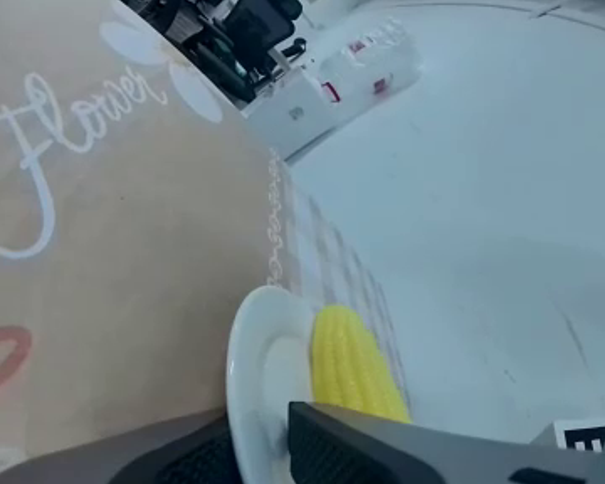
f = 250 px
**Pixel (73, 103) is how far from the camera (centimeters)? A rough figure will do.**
9 cm

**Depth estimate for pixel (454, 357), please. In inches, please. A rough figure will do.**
16 in

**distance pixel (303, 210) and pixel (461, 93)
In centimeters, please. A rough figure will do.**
89 cm

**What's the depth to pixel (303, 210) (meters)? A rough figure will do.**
0.31 m

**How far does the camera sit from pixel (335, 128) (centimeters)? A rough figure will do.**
112 cm

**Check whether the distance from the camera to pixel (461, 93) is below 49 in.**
Yes

